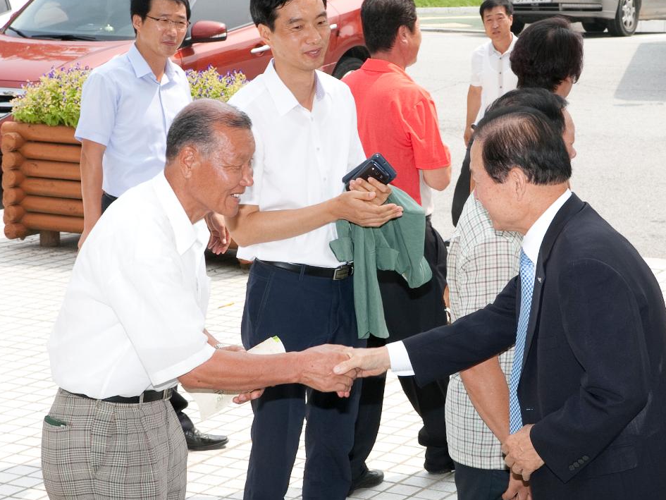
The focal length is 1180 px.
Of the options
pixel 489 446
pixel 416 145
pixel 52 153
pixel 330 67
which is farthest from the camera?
pixel 330 67

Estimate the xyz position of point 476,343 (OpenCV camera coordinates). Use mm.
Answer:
(438, 287, 3594)

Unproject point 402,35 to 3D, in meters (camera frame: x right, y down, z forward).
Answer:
(0.32, -1.00, 5.50)

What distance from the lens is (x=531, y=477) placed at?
10.5 ft

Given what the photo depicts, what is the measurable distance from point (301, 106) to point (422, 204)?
1433mm

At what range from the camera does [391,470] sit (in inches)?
227

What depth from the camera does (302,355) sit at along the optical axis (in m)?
3.75

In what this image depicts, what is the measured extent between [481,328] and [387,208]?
793 mm

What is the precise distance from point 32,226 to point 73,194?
52 centimetres

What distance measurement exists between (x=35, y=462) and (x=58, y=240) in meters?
4.47

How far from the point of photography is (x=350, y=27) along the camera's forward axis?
1309 cm

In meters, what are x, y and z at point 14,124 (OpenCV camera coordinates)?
(-2.65, -1.04, 9.85)

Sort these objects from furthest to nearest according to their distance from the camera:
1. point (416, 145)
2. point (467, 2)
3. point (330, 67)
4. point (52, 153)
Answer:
point (467, 2)
point (330, 67)
point (52, 153)
point (416, 145)

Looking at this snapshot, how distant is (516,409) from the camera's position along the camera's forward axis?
3473 mm

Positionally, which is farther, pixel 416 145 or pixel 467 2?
pixel 467 2

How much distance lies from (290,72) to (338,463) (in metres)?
1.49

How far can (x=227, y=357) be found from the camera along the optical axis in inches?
137

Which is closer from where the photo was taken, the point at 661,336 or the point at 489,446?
the point at 661,336

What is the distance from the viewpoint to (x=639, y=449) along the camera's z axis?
3044mm

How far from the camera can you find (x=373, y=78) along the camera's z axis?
18.1 feet

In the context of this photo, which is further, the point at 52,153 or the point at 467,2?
the point at 467,2

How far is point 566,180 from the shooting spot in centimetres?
319

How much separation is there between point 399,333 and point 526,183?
2.22 metres
